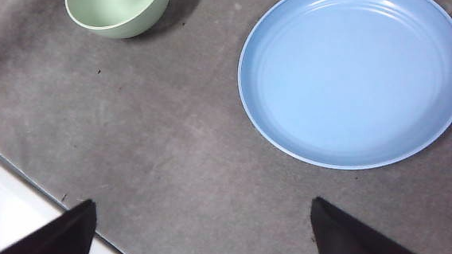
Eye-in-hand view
In its own frame, the gripper should go toward the green bowl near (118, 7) by 113 mm left and 43 mm up.
